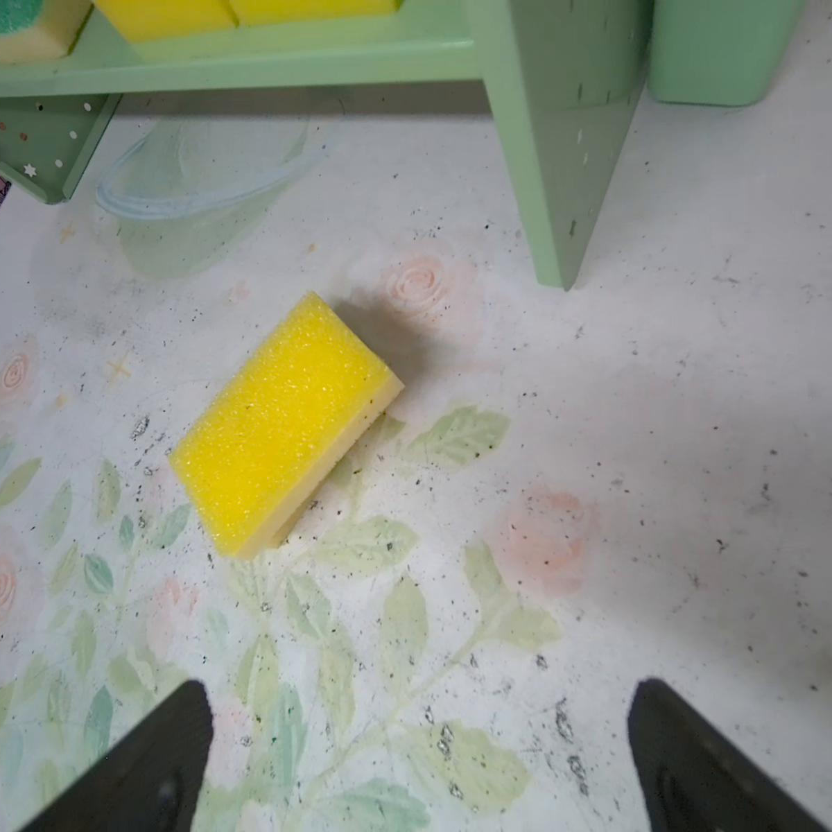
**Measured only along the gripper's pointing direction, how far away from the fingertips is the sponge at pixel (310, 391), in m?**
0.151 m

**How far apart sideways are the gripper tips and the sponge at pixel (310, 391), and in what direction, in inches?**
2.0 in left

